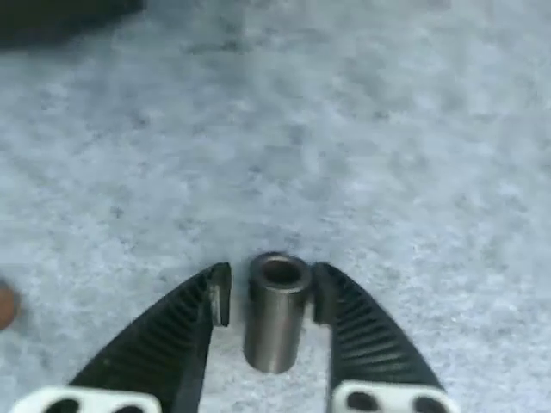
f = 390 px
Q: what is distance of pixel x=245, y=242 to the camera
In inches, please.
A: 4.4 in.
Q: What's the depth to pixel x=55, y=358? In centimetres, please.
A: 14.3 cm.
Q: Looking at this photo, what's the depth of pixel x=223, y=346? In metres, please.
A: 0.136 m.
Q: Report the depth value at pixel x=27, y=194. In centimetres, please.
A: 10.8 cm.
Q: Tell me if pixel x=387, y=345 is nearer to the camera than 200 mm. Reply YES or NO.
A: YES.
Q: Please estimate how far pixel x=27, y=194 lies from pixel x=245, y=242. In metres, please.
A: 0.062 m.
